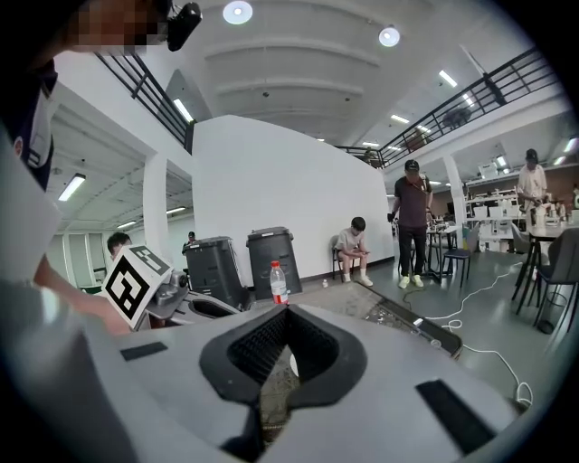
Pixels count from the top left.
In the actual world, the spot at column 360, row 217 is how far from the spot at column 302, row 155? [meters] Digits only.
1.46
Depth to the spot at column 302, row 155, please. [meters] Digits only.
2.19
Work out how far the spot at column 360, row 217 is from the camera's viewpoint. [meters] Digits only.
1.68
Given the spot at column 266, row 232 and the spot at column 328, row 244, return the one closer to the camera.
spot at column 266, row 232
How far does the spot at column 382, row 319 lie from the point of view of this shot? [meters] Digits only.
0.39
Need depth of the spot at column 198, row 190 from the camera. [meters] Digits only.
2.00
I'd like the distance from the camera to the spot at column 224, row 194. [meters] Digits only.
2.03
